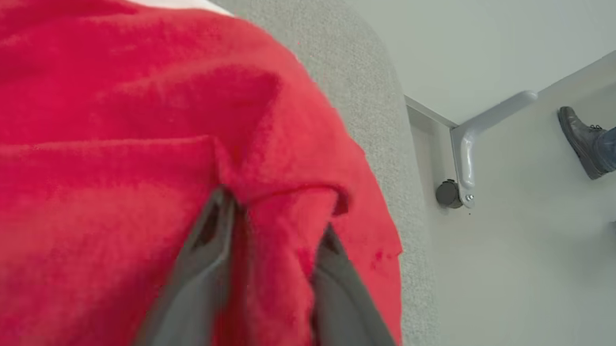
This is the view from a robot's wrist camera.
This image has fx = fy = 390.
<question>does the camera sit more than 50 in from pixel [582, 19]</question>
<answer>No</answer>
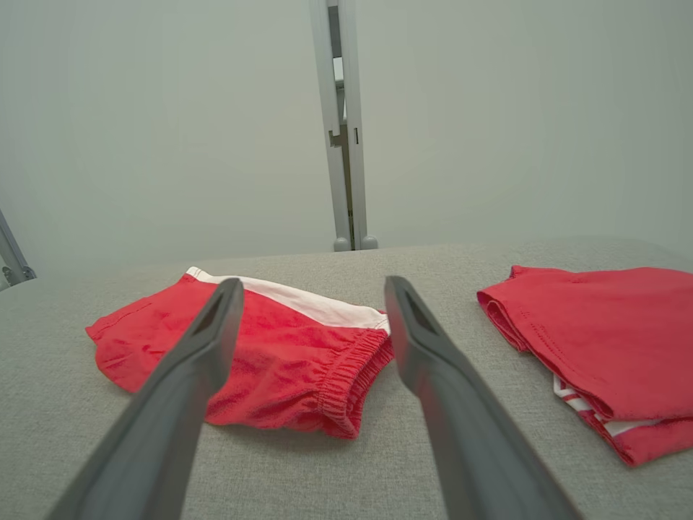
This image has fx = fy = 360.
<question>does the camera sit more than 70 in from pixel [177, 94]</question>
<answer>No</answer>
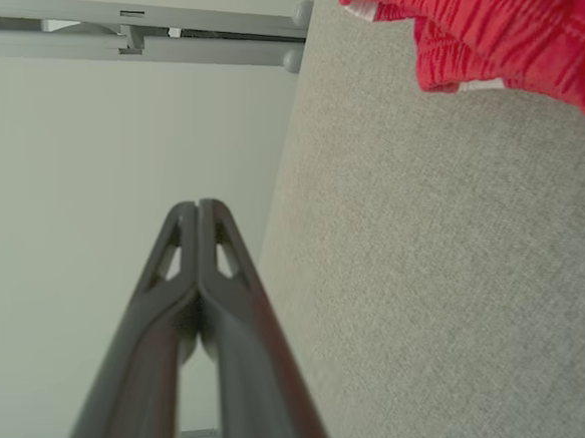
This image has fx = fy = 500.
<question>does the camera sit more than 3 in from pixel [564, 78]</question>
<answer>Yes</answer>
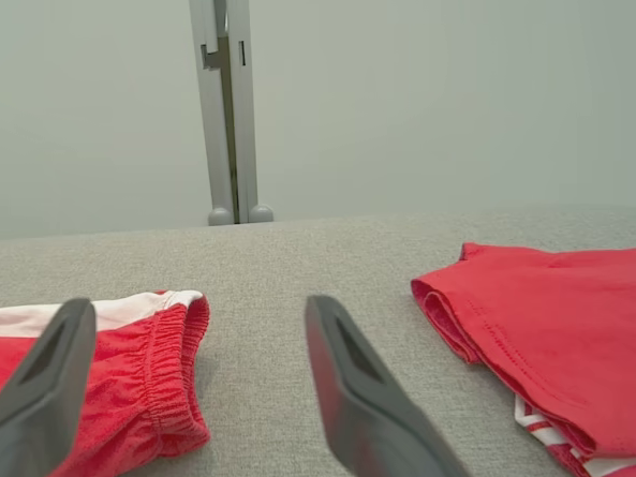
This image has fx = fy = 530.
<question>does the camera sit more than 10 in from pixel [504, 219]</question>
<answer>Yes</answer>
